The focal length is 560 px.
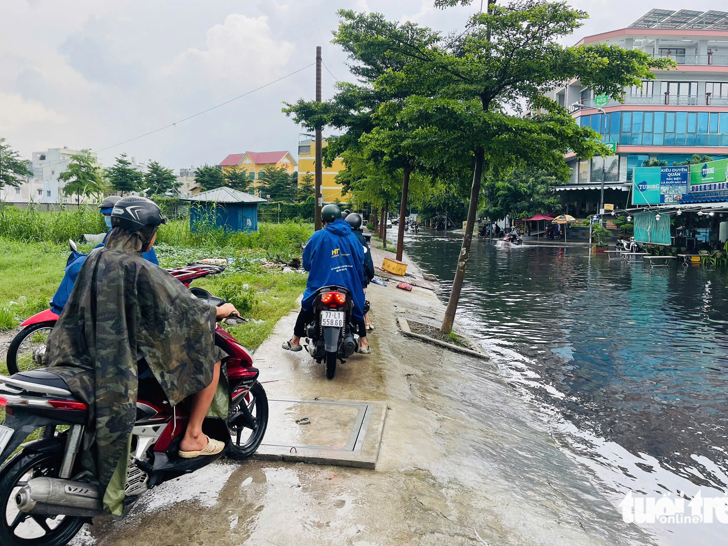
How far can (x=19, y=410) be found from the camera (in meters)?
2.50

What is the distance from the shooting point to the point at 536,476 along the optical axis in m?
4.80

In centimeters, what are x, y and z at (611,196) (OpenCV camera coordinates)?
(2193, -677, 5000)

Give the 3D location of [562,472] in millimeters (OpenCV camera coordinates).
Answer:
(1797, 1815, 5109)

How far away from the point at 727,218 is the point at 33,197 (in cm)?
3351

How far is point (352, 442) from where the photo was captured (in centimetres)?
428

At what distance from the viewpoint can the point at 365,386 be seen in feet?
19.3

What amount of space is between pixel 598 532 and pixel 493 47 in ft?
23.8

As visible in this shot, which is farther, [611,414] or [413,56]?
[413,56]

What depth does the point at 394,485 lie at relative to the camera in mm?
3732

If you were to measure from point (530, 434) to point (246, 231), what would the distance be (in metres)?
17.8

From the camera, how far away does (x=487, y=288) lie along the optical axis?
59.5ft

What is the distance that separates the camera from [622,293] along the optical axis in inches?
694

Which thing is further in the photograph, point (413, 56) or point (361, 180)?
point (361, 180)

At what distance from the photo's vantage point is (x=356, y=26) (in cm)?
1199

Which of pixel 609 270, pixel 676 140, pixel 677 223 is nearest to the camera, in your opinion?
pixel 609 270

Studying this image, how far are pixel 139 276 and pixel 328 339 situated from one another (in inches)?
125

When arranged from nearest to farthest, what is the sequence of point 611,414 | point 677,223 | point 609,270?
point 611,414, point 609,270, point 677,223

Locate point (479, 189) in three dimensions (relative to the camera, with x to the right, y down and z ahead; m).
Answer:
(2.00, -1.46, 9.78)

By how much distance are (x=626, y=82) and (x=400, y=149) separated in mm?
3960

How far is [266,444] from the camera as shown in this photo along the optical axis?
165 inches

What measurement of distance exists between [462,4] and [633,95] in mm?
47372

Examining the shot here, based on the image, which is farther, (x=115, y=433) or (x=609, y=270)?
(x=609, y=270)
